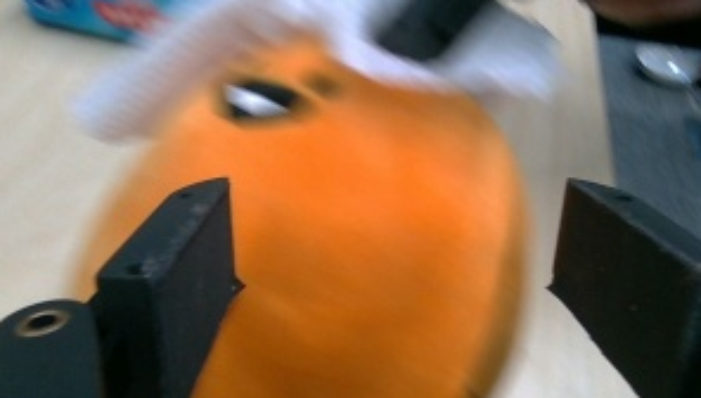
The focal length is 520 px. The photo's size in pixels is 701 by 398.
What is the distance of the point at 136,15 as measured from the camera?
0.974 ft

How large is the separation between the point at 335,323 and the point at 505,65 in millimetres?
84

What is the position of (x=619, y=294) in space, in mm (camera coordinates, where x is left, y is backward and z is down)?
(-44, -84, 15)

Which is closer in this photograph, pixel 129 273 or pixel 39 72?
pixel 129 273

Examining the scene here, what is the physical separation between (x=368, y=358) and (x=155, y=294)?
61 millimetres

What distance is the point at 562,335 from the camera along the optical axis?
0.204m

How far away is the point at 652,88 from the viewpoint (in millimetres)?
1416

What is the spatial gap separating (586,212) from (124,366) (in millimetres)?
78

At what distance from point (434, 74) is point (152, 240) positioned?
0.091 metres

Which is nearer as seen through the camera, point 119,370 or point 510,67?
point 119,370

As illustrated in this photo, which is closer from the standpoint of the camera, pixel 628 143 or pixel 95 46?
pixel 95 46

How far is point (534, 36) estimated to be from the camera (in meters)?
0.146

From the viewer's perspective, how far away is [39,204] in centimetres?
23.4

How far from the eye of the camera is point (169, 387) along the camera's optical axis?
0.069 metres

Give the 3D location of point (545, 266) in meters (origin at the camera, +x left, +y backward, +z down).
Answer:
(-0.085, -0.224, 0.029)

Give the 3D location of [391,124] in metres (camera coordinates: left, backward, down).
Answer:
(-0.011, -0.130, -0.019)

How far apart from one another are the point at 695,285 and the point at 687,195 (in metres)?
1.305

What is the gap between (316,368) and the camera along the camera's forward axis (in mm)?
113

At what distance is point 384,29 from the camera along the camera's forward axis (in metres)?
0.134

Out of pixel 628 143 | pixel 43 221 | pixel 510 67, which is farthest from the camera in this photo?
pixel 628 143

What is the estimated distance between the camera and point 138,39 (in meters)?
0.310

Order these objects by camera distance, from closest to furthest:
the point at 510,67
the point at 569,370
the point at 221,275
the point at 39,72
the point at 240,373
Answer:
the point at 221,275 < the point at 240,373 < the point at 510,67 < the point at 569,370 < the point at 39,72

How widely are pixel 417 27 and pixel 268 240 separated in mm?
68
